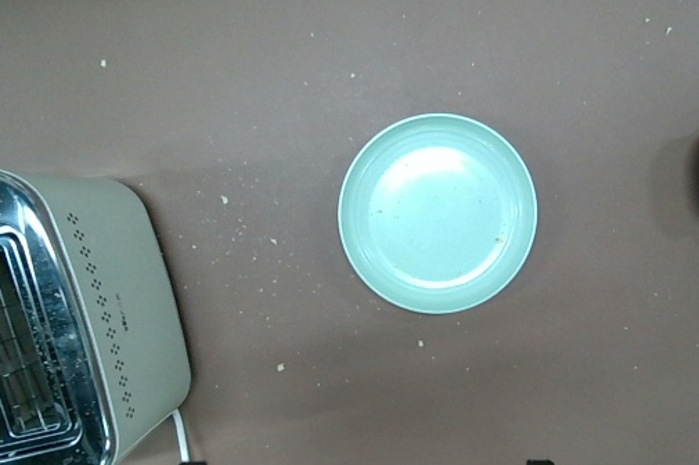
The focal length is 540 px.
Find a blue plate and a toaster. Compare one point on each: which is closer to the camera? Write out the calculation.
Blue plate: pixel (436, 213), depth ≈ 55.6 cm
Toaster: pixel (68, 317), depth ≈ 38.2 cm
Depths: 38.2 < 55.6
Answer: toaster
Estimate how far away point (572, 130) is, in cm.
55.5
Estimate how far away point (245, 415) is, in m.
0.582
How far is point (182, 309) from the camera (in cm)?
56.5
